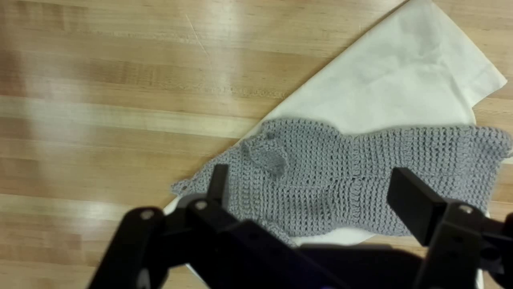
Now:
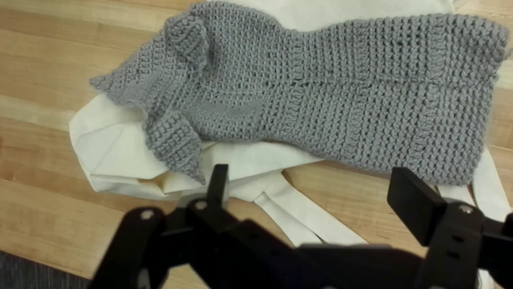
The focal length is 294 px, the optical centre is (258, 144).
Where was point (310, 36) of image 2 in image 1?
[365, 141]
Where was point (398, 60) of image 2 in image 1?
[435, 161]
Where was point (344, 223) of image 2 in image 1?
hidden
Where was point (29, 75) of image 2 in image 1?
[98, 181]
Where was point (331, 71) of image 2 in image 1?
[383, 169]
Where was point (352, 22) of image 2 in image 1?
[399, 132]
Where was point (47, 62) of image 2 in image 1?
[114, 168]
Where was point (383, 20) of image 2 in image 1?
[424, 131]
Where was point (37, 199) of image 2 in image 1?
hidden
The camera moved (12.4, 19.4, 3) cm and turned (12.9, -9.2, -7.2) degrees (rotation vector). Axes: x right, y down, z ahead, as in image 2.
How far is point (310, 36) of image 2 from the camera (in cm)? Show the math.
Match in image 1: (365, 141)
Lens distortion: small
Without the rotation = (365, 141) rotated by (-12.9, 9.2, 7.2) degrees = (422, 229)
Parallax in y = 229 - 36 = 193 px
Pixels from centre = 229 - 144 = 85 px
Depth = (focal length * move down - pixels from centre * move ahead) / parallax = (294 * 19.4 - 85 * 3) / 193 = (5703.6 - 255) / 193 = 5448.6 / 193 = 28.2 cm
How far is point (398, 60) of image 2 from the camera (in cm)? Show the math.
Match in image 1: (435, 161)
Lens distortion: small
Without the rotation = (435, 161) rotated by (-12.9, 9.2, 7.2) degrees = (510, 266)
Parallax in y = 266 - 60 = 206 px
Pixels from centre = 266 - 144 = 122 px
Depth = (focal length * move down - pixels from centre * move ahead) / parallax = (294 * 19.4 - 122 * 3) / 206 = (5703.6 - 366) / 206 = 5337.6 / 206 = 25.9 cm
